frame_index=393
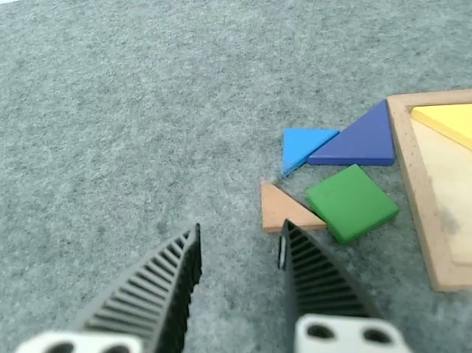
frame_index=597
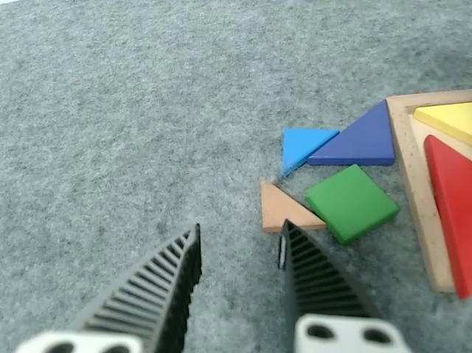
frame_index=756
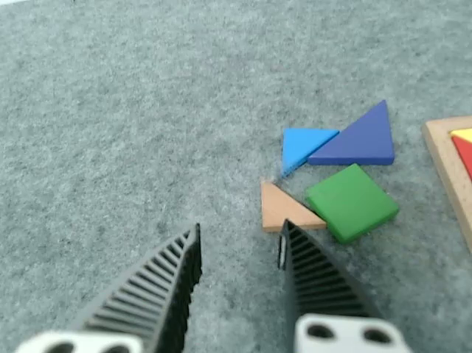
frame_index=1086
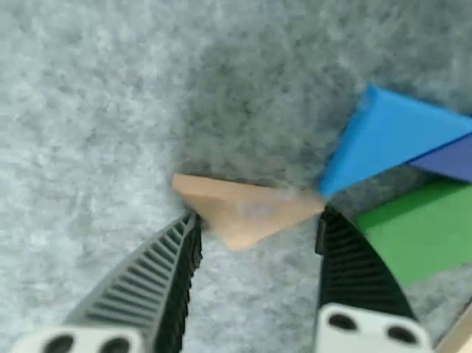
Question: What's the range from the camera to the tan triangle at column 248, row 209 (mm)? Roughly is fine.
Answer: 110

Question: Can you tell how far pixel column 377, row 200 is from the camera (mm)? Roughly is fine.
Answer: 111

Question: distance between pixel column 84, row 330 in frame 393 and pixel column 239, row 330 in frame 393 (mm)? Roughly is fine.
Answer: 92

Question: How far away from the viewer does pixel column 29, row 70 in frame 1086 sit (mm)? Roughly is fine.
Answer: 85

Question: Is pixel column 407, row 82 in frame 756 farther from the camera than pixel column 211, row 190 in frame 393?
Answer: Yep.

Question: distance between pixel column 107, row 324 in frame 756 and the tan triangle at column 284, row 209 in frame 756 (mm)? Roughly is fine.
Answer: 116

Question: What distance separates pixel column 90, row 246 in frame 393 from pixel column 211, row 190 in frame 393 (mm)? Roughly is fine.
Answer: 70

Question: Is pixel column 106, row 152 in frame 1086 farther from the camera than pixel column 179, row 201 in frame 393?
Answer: Nope.

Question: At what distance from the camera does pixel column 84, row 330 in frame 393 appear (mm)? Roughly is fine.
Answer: 77

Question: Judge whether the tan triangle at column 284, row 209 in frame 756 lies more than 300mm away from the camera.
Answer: Nope.

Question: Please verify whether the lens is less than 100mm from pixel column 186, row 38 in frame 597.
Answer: Nope.

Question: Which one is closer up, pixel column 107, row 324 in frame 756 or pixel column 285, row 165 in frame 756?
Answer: pixel column 107, row 324 in frame 756

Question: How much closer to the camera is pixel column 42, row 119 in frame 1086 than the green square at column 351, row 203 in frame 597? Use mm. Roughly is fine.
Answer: 78

